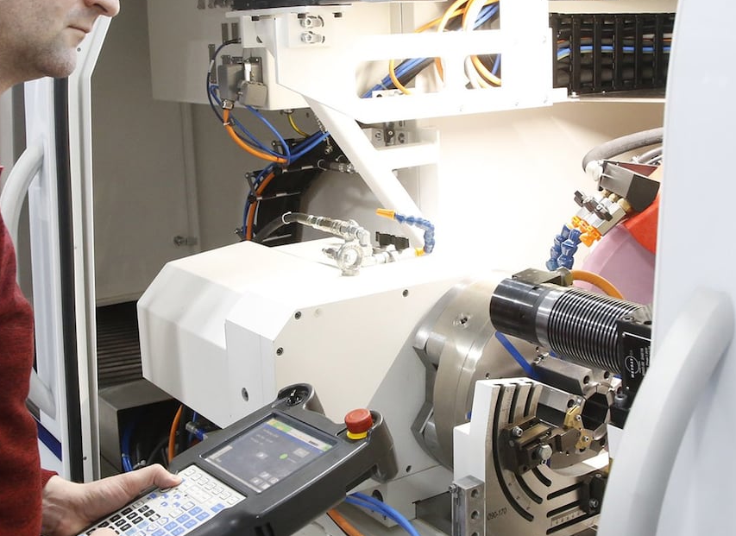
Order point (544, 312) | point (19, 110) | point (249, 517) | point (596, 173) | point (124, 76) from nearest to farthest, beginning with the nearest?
1. point (249, 517)
2. point (544, 312)
3. point (596, 173)
4. point (19, 110)
5. point (124, 76)

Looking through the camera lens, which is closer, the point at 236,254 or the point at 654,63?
the point at 236,254

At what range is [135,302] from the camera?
3.21 meters

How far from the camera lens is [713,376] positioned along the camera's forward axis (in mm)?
740

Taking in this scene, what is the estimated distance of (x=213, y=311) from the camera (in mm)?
1884

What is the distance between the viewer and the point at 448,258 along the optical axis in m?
1.92

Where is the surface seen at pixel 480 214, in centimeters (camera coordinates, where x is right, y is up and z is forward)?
(25, 12, 228)

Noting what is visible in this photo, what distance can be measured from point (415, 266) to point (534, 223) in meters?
0.57

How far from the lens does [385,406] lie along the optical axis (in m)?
1.80

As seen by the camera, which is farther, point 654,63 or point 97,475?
point 654,63

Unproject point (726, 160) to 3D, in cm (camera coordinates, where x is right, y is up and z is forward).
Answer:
(26, 8, 73)

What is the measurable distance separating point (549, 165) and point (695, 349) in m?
1.69

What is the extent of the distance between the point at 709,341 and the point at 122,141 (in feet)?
8.39

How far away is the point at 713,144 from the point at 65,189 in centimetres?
147

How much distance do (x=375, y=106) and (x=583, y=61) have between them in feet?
2.32

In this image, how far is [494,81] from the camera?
7.23 ft

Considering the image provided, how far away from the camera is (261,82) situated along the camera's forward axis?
84.7 inches

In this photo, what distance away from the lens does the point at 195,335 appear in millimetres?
1903

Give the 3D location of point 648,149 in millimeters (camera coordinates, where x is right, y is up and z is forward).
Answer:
(625, 264, 2257)

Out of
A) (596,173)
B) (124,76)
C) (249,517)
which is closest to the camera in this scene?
(249,517)

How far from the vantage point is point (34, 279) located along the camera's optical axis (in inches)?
84.6

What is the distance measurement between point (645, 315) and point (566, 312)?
124 millimetres

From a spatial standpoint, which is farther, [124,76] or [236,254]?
[124,76]
